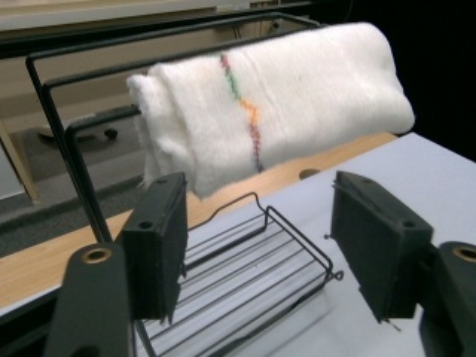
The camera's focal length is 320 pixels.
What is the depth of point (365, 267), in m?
0.09
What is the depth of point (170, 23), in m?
0.98
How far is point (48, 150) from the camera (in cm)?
168.1
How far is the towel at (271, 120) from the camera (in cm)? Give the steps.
Physical size ≈ 5.6 cm
Endpoints: (255, 43), (281, 162)
Size in the image = √((281 − 255)² + (162 − 43)²) = 122 px
Distance from the camera = focal length × physical size ÷ size in the image = 320 × 5.6 ÷ 122 = 14.7 cm
